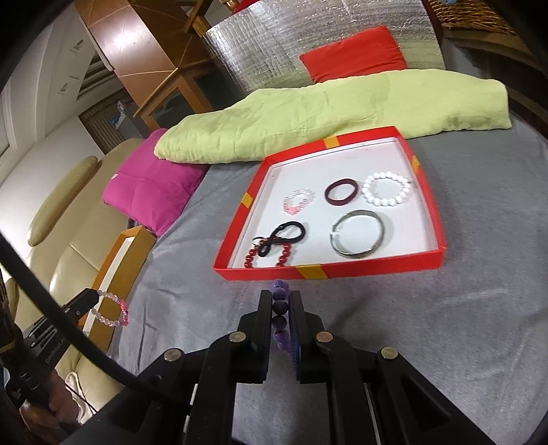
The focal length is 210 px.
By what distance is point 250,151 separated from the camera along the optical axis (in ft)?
1.388

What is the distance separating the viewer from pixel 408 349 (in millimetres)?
129

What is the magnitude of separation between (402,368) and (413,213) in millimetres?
195

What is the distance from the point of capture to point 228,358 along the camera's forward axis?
66mm

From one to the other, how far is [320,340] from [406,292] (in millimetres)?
129

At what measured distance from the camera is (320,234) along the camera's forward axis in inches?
9.77

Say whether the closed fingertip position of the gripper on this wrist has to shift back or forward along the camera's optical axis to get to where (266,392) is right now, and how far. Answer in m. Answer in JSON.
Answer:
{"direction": "forward", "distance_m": 0.031}

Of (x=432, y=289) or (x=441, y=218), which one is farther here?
(x=441, y=218)

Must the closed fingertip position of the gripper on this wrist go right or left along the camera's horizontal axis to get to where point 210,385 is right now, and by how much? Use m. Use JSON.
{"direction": "left", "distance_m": 0.022}

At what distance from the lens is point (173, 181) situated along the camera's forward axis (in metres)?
0.523

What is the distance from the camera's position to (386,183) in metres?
0.245

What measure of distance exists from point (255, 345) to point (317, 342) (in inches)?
0.99

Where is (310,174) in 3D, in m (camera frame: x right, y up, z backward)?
(0.055, 0.114, -0.342)

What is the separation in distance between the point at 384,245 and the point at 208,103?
3.223ft

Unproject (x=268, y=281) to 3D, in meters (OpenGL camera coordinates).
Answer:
(-0.011, -0.047, -0.244)

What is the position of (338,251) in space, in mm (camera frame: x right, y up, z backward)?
(64, -10, -216)

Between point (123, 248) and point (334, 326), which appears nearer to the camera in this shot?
point (334, 326)

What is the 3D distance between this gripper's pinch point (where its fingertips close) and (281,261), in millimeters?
116

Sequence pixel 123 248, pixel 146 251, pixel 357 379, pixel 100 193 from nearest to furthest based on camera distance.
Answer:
pixel 357 379
pixel 146 251
pixel 123 248
pixel 100 193

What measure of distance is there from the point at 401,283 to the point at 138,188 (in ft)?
2.162

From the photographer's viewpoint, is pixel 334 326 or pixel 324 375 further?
pixel 334 326

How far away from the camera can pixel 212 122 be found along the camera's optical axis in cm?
46.6

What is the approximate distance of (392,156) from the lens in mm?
275

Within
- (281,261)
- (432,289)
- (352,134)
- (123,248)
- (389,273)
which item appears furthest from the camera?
(123,248)

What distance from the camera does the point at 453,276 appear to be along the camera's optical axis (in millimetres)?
140

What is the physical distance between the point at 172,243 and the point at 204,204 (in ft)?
0.377

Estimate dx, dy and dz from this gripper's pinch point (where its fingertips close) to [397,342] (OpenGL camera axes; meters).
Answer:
(0.097, -0.046, -0.008)
